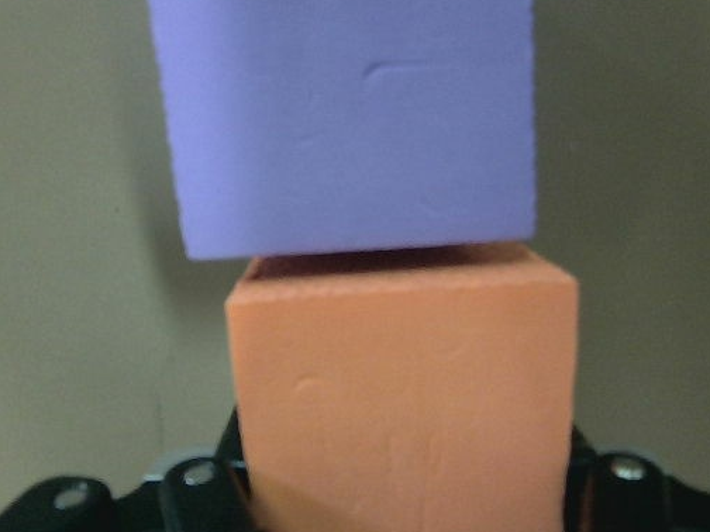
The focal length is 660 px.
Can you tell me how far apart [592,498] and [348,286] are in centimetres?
4.9

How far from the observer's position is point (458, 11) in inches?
4.00

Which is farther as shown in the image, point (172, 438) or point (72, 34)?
point (172, 438)

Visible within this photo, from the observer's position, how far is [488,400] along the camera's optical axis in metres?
0.111

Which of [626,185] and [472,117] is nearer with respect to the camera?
[472,117]

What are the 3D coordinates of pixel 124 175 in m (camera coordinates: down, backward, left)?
(-0.024, -0.170, 0.060)

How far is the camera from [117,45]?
6.38 inches

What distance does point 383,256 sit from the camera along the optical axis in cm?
12.5

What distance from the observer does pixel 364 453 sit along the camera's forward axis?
114mm

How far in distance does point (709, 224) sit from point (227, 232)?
13.3cm

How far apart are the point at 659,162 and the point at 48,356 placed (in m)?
0.172

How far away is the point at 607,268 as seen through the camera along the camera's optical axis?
0.178m

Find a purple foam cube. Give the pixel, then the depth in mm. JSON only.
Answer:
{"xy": [343, 80], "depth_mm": 104}

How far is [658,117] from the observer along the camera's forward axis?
0.552 feet

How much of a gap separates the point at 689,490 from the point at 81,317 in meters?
0.149

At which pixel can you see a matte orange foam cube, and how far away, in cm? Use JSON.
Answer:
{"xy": [406, 404], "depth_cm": 11.1}

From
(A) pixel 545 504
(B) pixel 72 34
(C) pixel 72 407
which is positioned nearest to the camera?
(A) pixel 545 504

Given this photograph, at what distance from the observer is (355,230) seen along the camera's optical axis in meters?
0.110

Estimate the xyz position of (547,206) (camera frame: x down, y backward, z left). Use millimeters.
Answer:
(-16, -174, -51)
